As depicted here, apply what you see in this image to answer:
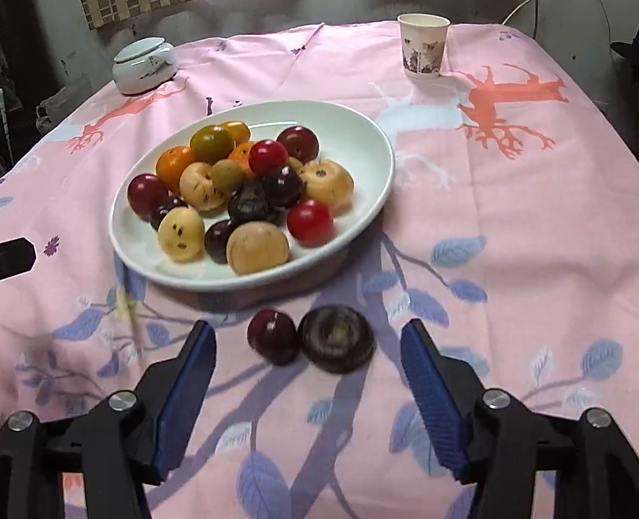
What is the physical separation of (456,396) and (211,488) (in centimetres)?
15.9

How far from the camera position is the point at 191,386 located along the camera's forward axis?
9.3 centimetres

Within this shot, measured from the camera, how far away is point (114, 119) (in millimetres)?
533

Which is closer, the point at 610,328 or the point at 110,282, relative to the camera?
the point at 610,328

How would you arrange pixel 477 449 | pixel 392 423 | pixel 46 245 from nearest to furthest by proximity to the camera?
pixel 477 449
pixel 392 423
pixel 46 245

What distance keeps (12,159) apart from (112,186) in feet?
5.451

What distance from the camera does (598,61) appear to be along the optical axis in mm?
878

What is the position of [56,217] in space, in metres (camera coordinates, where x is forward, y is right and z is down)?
(0.364, -0.316, -0.045)

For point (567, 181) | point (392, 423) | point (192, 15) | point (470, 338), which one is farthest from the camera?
point (192, 15)

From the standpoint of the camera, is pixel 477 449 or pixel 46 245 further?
pixel 46 245

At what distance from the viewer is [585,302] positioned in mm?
205

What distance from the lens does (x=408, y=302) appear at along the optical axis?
0.784 ft

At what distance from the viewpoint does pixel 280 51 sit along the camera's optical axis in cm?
60.0

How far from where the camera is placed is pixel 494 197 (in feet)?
0.926

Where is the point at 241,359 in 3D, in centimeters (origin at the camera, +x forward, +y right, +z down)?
(22.9, -4.9, 6.4)

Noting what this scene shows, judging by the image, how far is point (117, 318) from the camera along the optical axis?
0.251m

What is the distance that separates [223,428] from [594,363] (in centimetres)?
22.7

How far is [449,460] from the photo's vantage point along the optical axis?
0.242 ft

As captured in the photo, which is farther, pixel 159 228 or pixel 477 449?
pixel 159 228

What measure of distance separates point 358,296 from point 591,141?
0.312m

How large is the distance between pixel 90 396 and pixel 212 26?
1329 millimetres

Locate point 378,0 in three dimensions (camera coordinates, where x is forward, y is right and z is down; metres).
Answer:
(0.965, 0.194, -0.819)

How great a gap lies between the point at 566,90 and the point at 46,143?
0.846 metres
